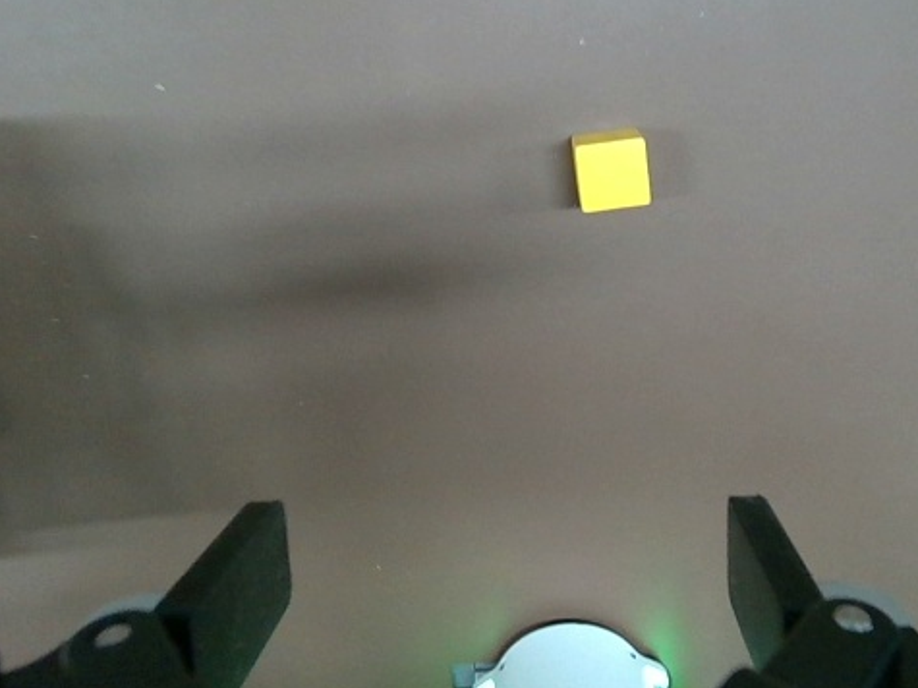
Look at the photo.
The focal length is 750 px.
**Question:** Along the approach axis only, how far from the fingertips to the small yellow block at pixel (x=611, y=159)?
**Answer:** Approx. 38.7 centimetres

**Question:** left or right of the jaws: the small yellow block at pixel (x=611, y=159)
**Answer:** Right

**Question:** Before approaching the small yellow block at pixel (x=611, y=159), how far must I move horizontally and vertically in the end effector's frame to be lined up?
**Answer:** Right: 5.3 centimetres; up: 7.3 centimetres

